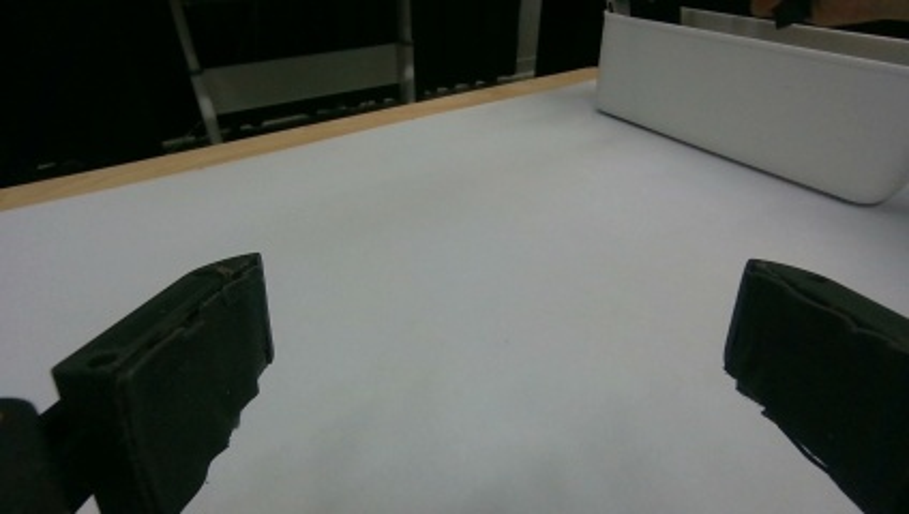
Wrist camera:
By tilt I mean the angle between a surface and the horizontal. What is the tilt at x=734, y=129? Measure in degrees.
about 87°
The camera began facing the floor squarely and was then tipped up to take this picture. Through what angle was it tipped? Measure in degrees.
about 54°
